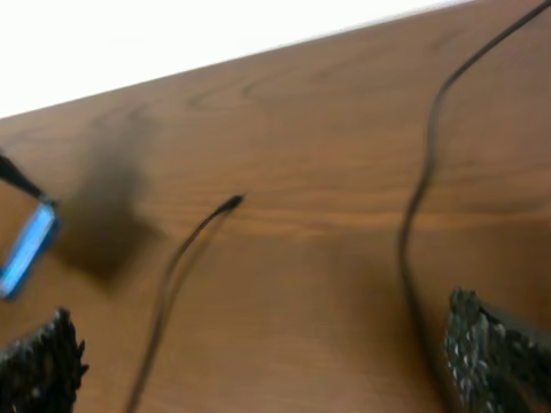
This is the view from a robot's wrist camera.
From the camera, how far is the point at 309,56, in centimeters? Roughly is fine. 51 centimeters.
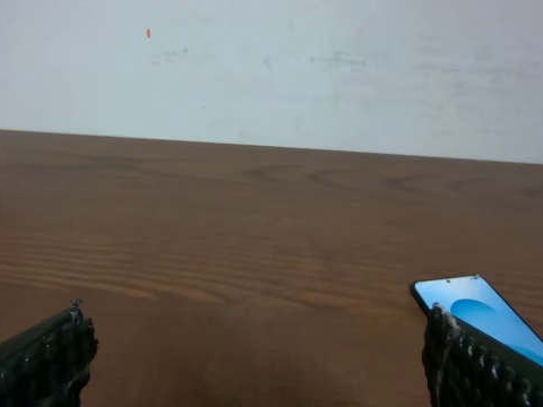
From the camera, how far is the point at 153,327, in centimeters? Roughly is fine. 29 centimeters.
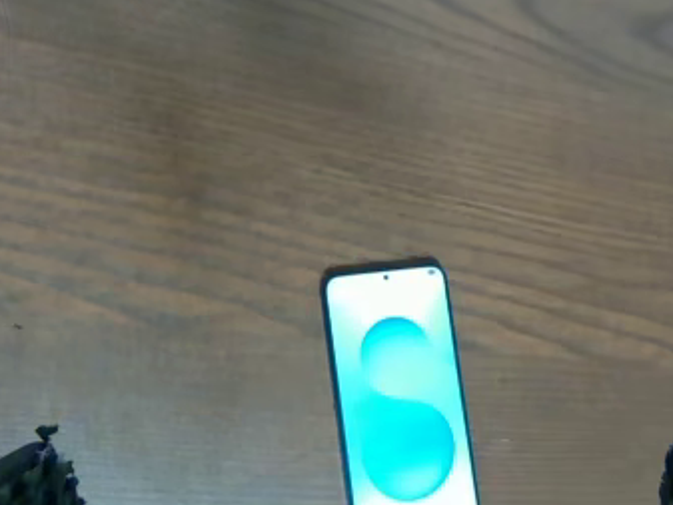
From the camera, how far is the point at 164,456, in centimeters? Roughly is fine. 33 centimeters.
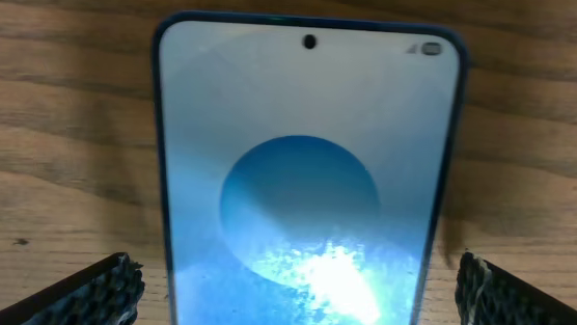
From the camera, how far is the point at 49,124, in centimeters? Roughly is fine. 9 centimeters.
